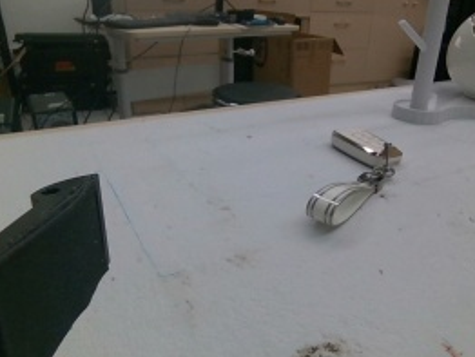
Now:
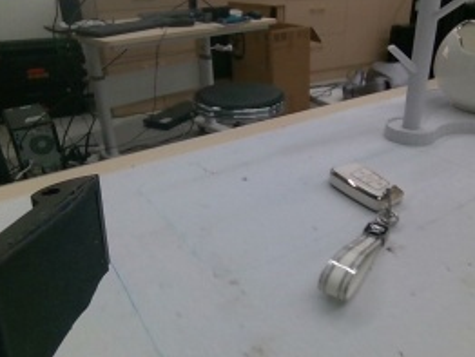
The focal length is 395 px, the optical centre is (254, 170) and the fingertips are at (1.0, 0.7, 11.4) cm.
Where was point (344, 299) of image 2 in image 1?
[330, 225]
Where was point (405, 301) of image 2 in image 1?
[391, 234]
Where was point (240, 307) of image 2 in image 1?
[228, 226]
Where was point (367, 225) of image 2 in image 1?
[361, 174]
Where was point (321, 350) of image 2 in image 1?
[302, 262]
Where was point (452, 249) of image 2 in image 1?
[445, 201]
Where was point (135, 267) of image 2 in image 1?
[133, 191]
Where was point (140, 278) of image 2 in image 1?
[137, 199]
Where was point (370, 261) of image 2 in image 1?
[361, 202]
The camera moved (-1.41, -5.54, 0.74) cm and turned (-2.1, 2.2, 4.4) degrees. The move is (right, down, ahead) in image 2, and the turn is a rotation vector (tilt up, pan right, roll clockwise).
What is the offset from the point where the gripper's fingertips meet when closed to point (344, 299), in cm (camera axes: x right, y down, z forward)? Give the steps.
Same point in image 1: (330, 225)
Lens distortion: small
Without the rotation = (330, 225) rotated by (2.1, -2.2, -4.4) degrees = (318, 205)
Shift in y = 205 − 299 = -94 px
Pixels from centre = 205 − 170 = 35 px
Depth = (focal length × move down − pixels from centre × move ahead) ÷ shift = (395 × (-5.54) − 35 × 0.74) ÷ (-94) = (-2188.3 − 25.9) ÷ (-94) = -2214.2 ÷ (-94) = 23.6 cm
Right of the camera = (x − centre x) × depth ÷ focal length = (344 − 254) × 23.6 ÷ 395 = 5.4 cm
Down from the camera = (y − centre y) × depth ÷ focal length = (299 − 170) × 23.6 ÷ 395 = 7.7 cm
Offset = (right, down, depth) − fingertips = (5.4, 7.7, 23.6) − (1.0, 0.7, 11.4) = (4.4, 7.0, 12.2) cm
Is that point where the fingertips would close? no
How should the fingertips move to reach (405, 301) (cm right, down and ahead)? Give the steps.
Same point in image 1: (391, 234)
Lens distortion: small
Without the rotation = (391, 234) rotated by (2.1, -2.2, -4.4) degrees = (377, 209)
Shift in y = 209 − 301 = -92 px
Pixels from centre = 209 − 170 = 39 px
Depth = (focal length × move down − pixels from centre × move ahead) ÷ shift = (395 × (-5.54) − 39 × 0.74) ÷ (-92) = (-2188.3 − 28.86) ÷ (-92) = -2217.16 ÷ (-92) = 24.1 cm
Right of the camera = (x − centre x) × depth ÷ focal length = (405 − 254) × 24.1 ÷ 395 = 9.2 cm
Down from the camera = (y − centre y) × depth ÷ focal length = (301 − 170) × 24.1 ÷ 395 = 8.0 cm
Offset = (right, down, depth) − fingertips = (9.2, 8.0, 24.1) − (1.0, 0.7, 11.4) = (8.2, 7.3, 12.7) cm
Is that point where the fingertips would close? no
